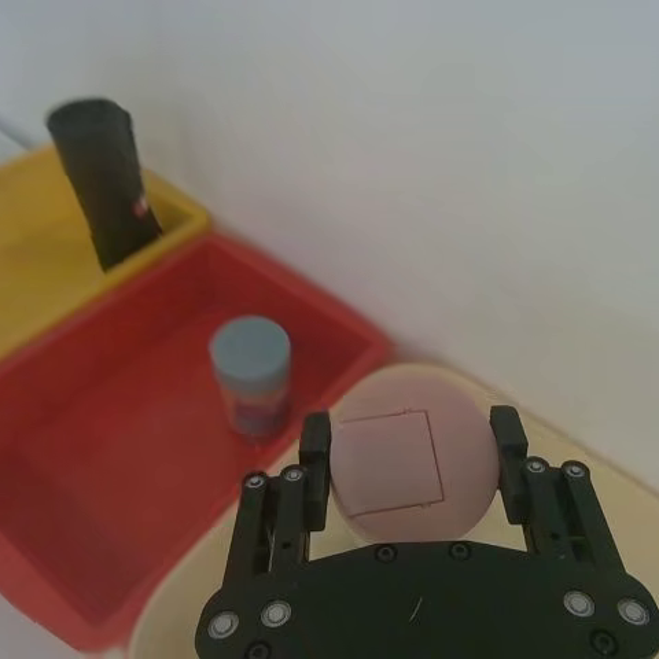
[request] Would a ruler show the roll as wider than 8.5 centimetres?
[reply] No.
[request] What does the roll measure lengthwise? Roughly is fine. Write numbers in words.
[reply] Eleven centimetres.
[request] Quick one: depth of the roll? Roughly is fine. Write numbers in words.
[reply] Thirty-seven centimetres.
